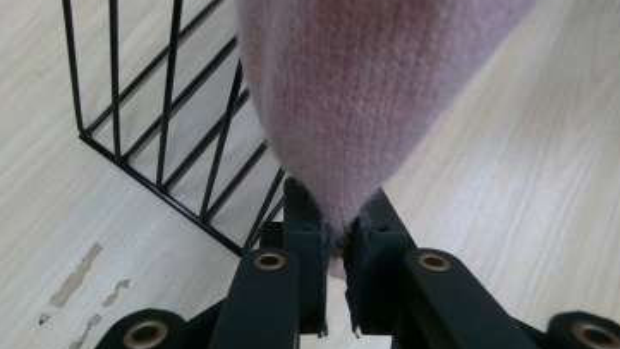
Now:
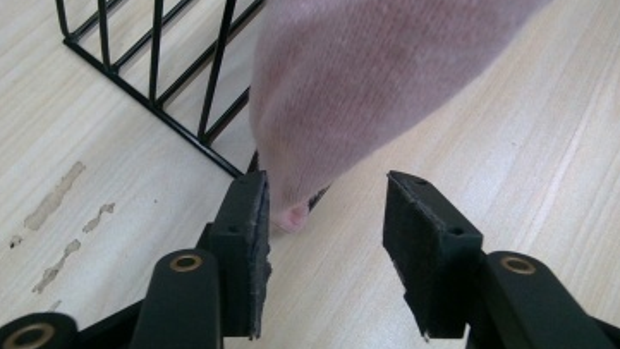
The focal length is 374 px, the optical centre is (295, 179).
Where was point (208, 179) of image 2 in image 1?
[210, 254]
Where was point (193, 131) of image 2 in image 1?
[195, 210]
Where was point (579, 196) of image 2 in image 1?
[530, 249]
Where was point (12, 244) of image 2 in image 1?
[41, 322]
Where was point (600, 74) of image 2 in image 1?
[542, 140]
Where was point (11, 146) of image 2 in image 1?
[36, 233]
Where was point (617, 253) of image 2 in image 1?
[564, 298]
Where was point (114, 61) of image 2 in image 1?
[124, 151]
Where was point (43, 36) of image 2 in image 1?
[61, 132]
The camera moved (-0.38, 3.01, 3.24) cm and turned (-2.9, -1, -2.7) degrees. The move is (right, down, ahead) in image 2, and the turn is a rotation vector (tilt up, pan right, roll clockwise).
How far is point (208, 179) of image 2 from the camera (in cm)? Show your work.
Match in image 1: (210, 254)
Lens distortion: small
Corrected for the turn = (210, 254) rotated by (2.9, 1, 2.7) degrees = (215, 230)
Parallax in y = 230 - 179 = 51 px
Pixels from centre = 230 - 179 = 51 px
Depth = (focal length * move down - pixels from centre * move ahead) / parallax = (374 * 3.01 - 51 * 3.24) / 51 = (1125.74 - 165.24) / 51 = 960.5 / 51 = 18.8 cm
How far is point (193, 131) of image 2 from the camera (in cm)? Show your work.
Match in image 1: (195, 210)
Lens distortion: small
Corrected for the turn = (195, 210) rotated by (2.9, 1, 2.7) degrees = (201, 186)
Parallax in y = 186 - 131 = 55 px
Pixels from centre = 186 - 179 = 7 px
Depth = (focal length * move down - pixels from centre * move ahead) / parallax = (374 * 3.01 - 7 * 3.24) / 55 = (1125.74 - 22.68) / 55 = 1103.06 / 55 = 20.1 cm
